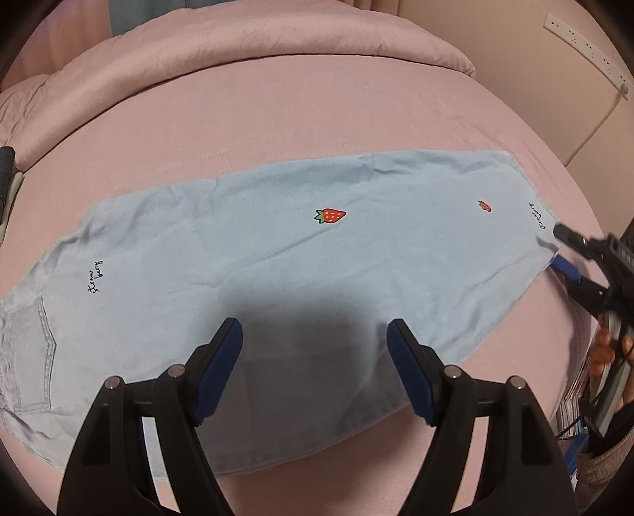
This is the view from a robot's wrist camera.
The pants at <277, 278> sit five inches from the camera.
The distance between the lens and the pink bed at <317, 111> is nine inches.
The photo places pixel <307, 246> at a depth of six inches.
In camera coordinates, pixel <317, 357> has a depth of four inches.
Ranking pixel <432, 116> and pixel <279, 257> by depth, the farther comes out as pixel <432, 116>.
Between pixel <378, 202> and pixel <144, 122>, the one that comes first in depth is pixel <378, 202>.
